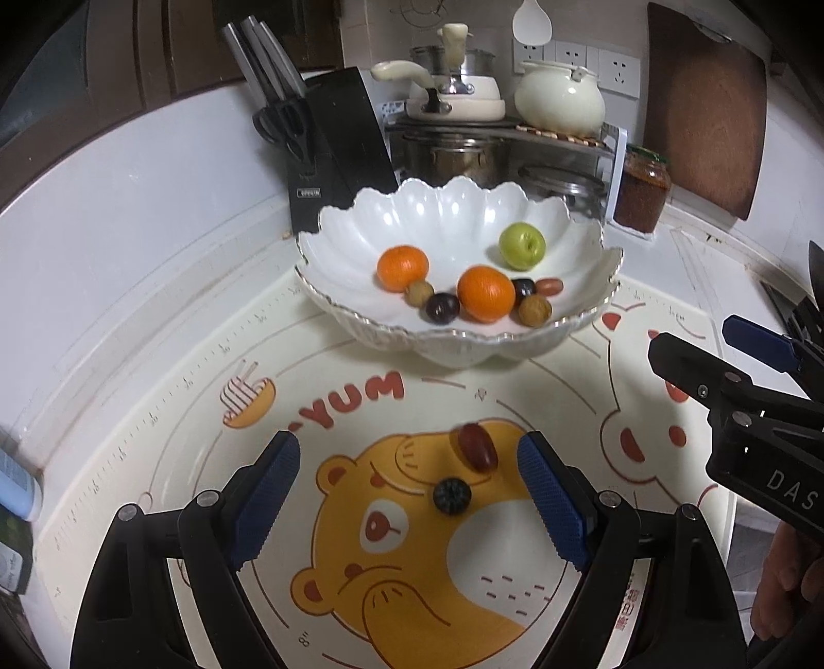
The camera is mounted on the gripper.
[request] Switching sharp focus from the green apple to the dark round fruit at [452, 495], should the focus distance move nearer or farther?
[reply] nearer
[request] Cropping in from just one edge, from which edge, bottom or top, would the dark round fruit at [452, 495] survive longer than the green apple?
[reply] top
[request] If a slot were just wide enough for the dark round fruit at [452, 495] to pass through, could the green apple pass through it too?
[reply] no
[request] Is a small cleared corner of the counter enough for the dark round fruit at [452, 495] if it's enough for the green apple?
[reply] yes
